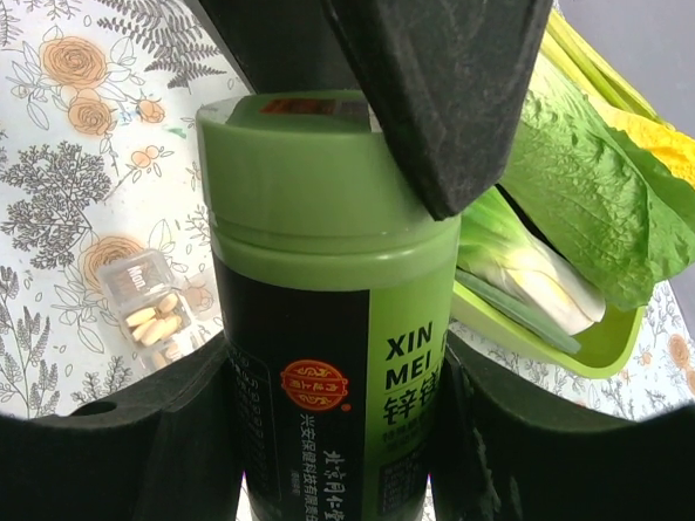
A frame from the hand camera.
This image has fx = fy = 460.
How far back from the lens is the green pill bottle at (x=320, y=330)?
79 millimetres
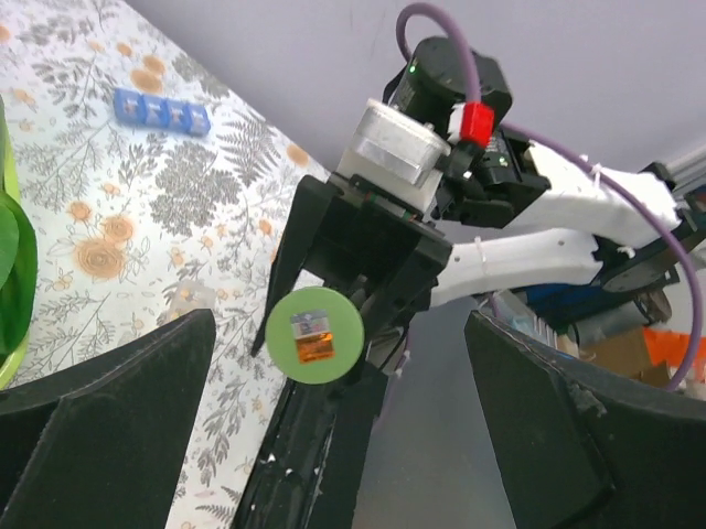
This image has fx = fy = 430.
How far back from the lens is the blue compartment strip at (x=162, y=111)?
539 millimetres
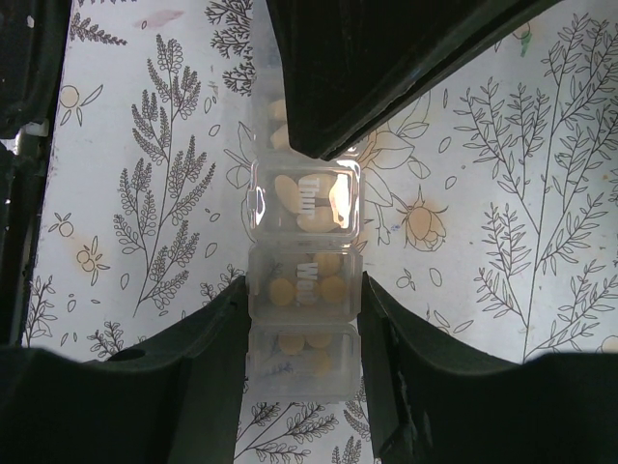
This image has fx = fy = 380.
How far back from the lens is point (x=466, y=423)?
54 millimetres
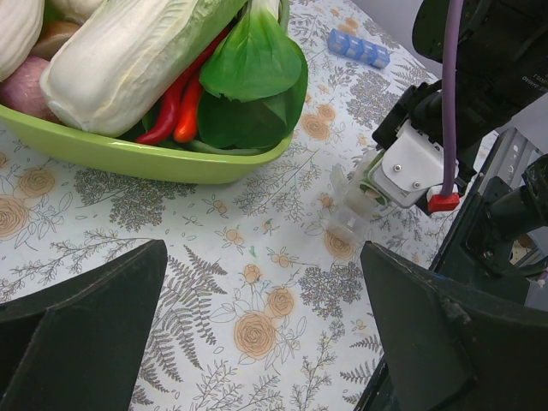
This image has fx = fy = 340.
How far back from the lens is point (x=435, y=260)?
432 millimetres
